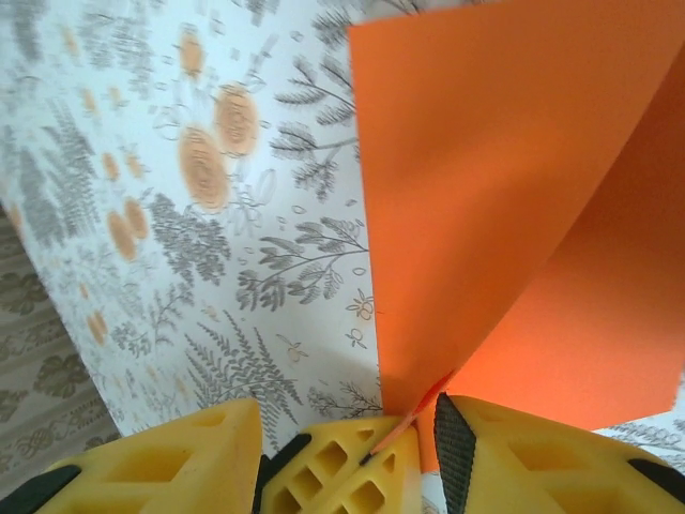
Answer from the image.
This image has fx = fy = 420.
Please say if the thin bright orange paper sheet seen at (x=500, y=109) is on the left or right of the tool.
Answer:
Right
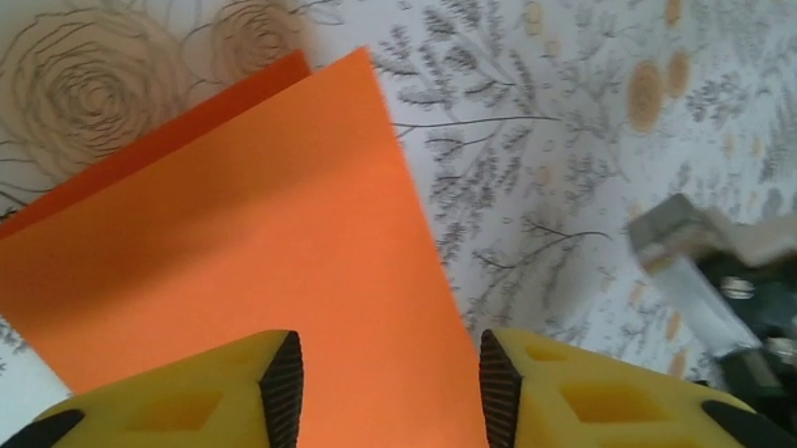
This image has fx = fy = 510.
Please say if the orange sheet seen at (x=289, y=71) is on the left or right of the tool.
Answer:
Left
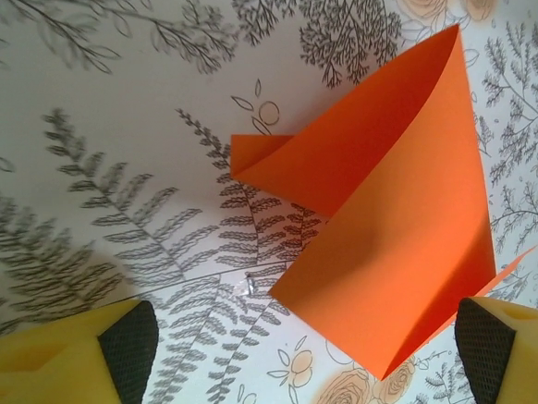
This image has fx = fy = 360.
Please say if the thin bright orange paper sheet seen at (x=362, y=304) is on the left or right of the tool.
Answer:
Right
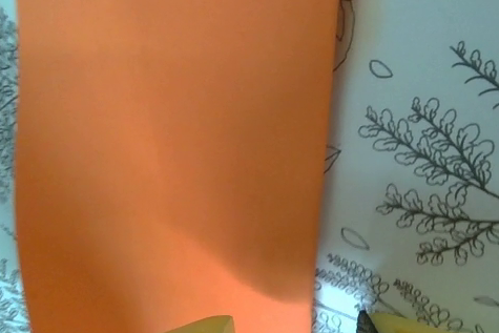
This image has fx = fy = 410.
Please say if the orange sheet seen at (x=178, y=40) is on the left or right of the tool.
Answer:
Left
